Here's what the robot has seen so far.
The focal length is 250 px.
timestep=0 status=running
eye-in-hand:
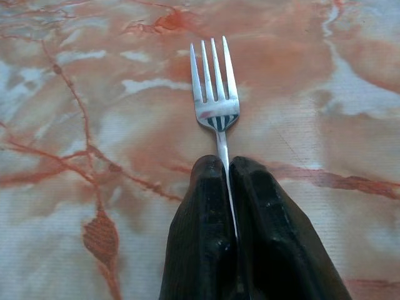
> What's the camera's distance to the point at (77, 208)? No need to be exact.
around 113 millimeters
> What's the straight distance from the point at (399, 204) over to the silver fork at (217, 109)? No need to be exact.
around 86 millimeters
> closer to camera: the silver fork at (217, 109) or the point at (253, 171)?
the point at (253, 171)
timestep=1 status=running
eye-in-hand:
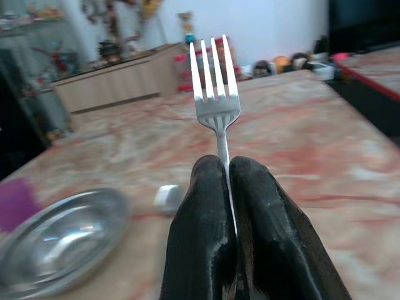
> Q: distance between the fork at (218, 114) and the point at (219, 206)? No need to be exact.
around 67 millimeters
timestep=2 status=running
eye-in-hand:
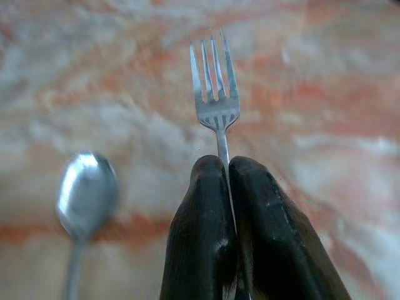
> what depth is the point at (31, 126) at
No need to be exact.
around 244 millimeters
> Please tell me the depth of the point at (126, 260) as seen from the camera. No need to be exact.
around 143 millimeters
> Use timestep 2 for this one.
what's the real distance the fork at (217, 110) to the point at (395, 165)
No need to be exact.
around 129 millimeters
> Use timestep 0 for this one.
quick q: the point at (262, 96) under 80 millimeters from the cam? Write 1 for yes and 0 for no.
0
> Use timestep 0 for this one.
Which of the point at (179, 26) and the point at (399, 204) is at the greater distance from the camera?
the point at (179, 26)
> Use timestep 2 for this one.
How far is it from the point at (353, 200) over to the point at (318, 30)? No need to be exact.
around 243 millimeters
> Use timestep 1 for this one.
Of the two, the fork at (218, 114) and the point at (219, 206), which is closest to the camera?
the point at (219, 206)
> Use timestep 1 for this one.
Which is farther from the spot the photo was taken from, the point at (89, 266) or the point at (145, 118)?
the point at (145, 118)
